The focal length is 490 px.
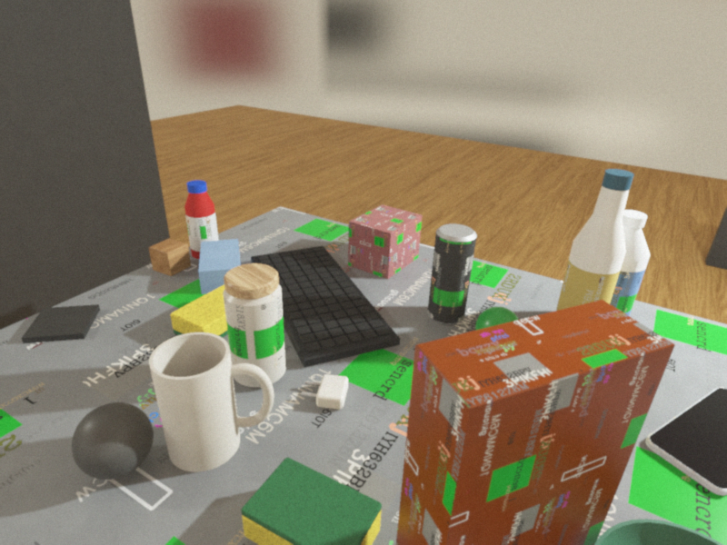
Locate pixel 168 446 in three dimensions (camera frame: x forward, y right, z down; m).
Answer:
(0.462, -0.182, 0.163)

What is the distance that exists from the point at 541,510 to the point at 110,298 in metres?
0.642

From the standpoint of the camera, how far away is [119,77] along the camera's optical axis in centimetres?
150.6

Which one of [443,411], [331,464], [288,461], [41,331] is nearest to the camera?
[443,411]

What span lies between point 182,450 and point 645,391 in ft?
1.250

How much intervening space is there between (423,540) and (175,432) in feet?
0.776

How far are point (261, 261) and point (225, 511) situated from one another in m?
0.450

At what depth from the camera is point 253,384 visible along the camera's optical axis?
1.826 feet

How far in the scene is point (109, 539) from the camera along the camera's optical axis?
401mm

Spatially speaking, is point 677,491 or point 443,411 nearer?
point 443,411

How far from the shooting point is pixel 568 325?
324 mm

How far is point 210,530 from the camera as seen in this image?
41.0 centimetres

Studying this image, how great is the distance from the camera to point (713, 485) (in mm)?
456

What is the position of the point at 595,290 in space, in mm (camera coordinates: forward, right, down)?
(603, 284, 22)

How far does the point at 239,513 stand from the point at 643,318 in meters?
0.614

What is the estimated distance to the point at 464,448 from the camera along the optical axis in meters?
0.268

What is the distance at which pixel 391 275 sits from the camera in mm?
810

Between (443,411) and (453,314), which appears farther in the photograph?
(453,314)

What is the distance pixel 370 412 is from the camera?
0.536 m

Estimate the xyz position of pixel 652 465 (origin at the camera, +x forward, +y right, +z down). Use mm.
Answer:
(484, 284, 190)

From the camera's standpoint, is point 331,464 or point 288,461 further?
point 331,464

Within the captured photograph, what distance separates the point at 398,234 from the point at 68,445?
51.5cm

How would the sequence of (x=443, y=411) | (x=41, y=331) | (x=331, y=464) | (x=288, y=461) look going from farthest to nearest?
(x=41, y=331)
(x=331, y=464)
(x=288, y=461)
(x=443, y=411)
